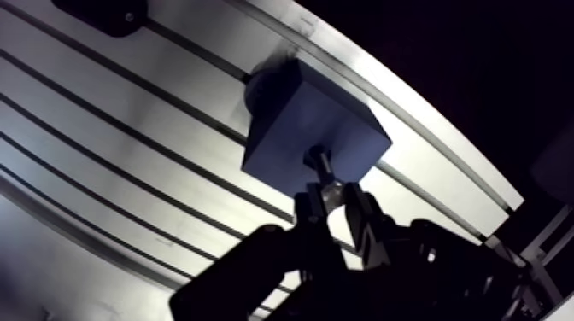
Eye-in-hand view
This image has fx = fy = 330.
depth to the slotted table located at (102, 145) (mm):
293
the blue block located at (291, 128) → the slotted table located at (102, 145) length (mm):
202
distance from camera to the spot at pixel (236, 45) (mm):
246
